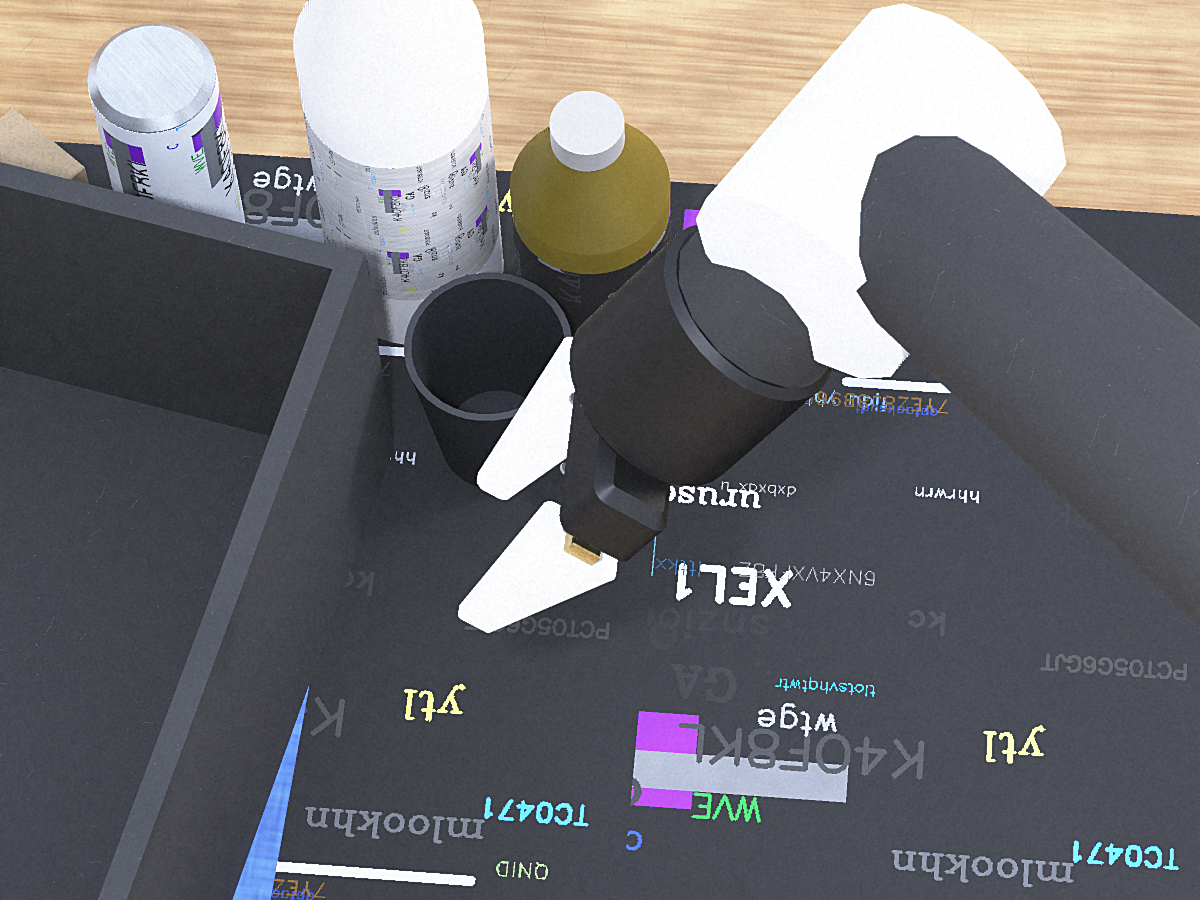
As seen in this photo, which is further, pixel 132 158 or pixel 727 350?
pixel 132 158

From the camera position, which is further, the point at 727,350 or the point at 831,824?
the point at 831,824

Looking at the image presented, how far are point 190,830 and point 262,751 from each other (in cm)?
9.7

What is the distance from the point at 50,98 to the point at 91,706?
3.300ft

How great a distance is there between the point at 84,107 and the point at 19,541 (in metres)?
0.94

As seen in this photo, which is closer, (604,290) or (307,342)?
(307,342)

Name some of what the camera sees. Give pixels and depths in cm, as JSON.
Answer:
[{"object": "bottle", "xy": [588, 204], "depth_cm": 173.5}, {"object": "cup", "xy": [480, 360], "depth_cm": 182.3}]

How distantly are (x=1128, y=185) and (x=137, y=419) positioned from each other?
3.274ft

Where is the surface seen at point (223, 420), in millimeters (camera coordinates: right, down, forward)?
(-161, -13, 1836)

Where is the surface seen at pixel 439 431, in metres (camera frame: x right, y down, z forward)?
(-0.067, -0.008, 1.784)

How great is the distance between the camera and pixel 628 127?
5.777 ft

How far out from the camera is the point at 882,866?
1.74 metres

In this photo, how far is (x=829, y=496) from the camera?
5.972 feet

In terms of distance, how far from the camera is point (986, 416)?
1.31 meters

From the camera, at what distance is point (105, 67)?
1.77 metres

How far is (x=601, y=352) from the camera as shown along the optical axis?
1.47 meters

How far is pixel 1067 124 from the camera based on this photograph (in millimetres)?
2695

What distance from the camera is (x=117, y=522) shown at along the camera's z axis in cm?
181.9
